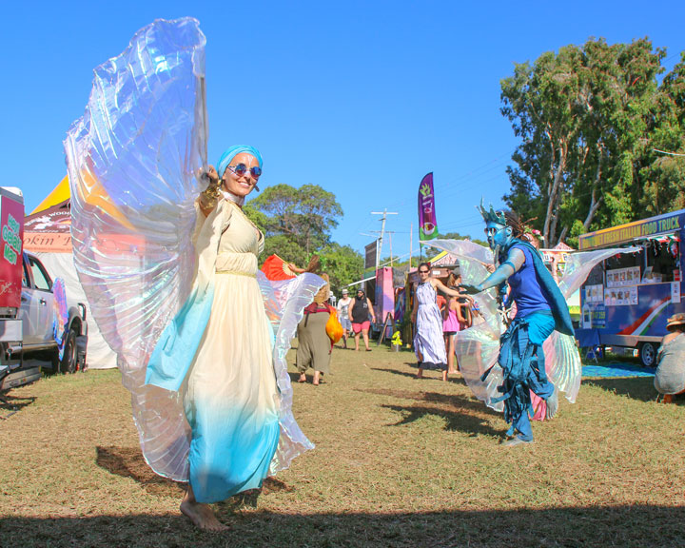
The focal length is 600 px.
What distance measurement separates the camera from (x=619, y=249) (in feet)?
25.2

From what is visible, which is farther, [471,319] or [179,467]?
[471,319]

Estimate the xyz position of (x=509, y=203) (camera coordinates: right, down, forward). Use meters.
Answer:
(10.22, -4.34, 36.62)

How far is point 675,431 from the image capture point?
5820 millimetres

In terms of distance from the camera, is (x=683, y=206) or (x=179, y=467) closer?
(x=179, y=467)

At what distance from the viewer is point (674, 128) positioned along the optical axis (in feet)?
86.2

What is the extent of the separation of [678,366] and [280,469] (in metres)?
5.88

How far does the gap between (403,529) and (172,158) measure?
2.29 m

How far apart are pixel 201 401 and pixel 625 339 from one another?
11778 millimetres

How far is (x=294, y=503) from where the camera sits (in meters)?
3.67

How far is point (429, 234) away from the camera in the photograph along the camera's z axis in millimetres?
19094

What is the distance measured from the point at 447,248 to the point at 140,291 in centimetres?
406

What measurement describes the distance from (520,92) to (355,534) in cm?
3197

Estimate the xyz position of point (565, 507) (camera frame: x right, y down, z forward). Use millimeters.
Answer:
(1352, 1416, 3629)

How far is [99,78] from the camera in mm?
2922

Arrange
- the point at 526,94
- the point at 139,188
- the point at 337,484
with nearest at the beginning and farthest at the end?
the point at 139,188
the point at 337,484
the point at 526,94

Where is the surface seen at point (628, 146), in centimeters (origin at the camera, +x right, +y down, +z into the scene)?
(1289, -573, 2698)

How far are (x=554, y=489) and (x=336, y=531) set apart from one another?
64.7 inches

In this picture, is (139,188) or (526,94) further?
(526,94)

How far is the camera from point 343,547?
299cm

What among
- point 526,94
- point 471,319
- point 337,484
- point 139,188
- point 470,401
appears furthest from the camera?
point 526,94

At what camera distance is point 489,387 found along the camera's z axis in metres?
6.35

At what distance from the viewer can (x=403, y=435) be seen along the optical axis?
18.7 feet
